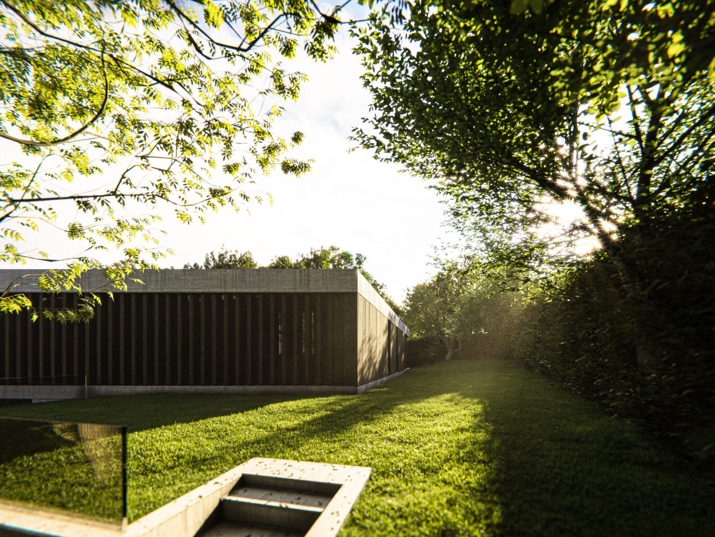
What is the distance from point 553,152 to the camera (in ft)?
20.3

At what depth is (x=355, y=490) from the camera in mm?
3359

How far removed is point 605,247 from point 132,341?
40.7 ft

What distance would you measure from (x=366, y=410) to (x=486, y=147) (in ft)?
19.1

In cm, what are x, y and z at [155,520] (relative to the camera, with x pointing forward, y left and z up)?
(277, 165, -206)

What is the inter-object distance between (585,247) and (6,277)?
16.1 m

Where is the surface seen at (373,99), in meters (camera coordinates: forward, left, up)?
(7.06, -0.34, 3.51)

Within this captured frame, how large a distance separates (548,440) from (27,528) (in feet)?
18.2

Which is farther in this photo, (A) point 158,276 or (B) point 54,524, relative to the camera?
(A) point 158,276

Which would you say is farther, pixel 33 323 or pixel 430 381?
pixel 430 381

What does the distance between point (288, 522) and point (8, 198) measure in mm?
5900

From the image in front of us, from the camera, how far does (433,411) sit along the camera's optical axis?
707 centimetres

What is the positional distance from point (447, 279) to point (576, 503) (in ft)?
115

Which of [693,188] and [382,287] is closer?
[693,188]

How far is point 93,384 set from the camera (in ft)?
35.3

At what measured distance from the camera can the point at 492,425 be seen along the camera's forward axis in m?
5.59

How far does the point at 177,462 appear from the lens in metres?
4.32

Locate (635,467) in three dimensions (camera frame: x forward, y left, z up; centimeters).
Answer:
(368, -302, -215)

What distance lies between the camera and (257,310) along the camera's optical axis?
1070cm

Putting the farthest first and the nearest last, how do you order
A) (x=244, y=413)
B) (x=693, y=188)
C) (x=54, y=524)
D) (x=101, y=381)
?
(x=101, y=381) > (x=244, y=413) > (x=693, y=188) > (x=54, y=524)

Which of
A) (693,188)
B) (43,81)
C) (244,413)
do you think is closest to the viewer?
(693,188)

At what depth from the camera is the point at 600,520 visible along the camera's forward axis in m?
2.81

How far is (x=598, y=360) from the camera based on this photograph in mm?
5691
